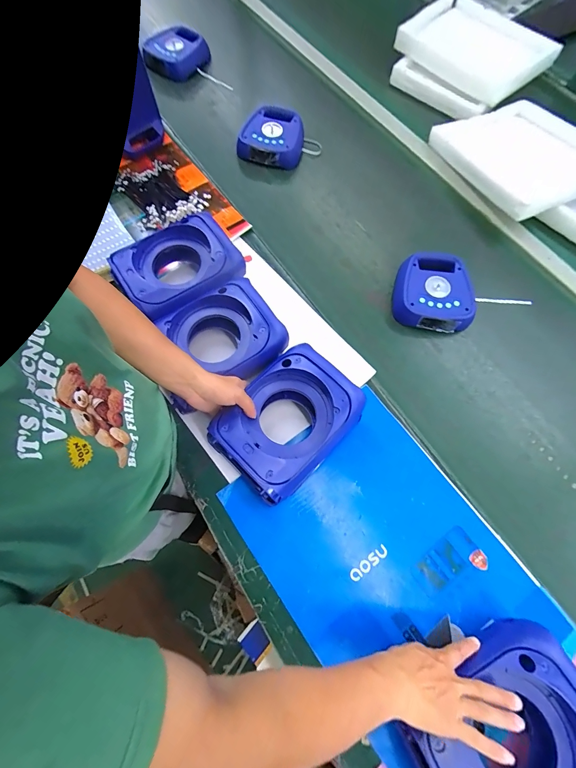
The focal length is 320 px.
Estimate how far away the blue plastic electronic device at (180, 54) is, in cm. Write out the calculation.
Endpoints: (142, 54), (210, 54)
Actual size ≈ 18.4 cm
Size in pixels = 210 - 142 = 68 px
Distance = focal length * actual size / size in pixels = 320 * 18.4 / 68 = 86.6 cm
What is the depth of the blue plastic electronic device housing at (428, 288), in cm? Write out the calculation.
Endpoints: (391, 299), (475, 299)
Actual size ≈ 18.3 cm
Size in pixels = 475 - 391 = 84 px
Distance = focal length * actual size / size in pixels = 320 * 18.3 / 84 = 69.7 cm
